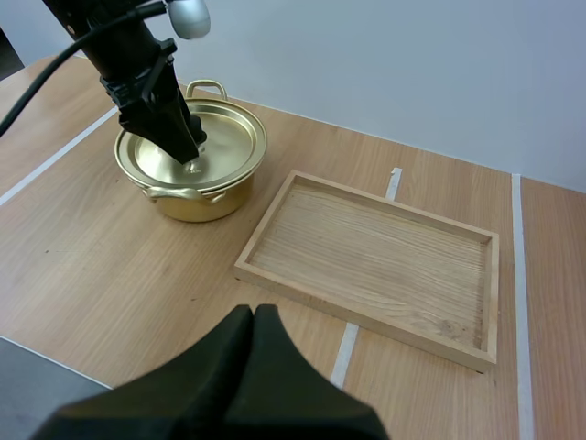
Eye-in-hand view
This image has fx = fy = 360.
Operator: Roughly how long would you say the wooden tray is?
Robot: 25.9 centimeters
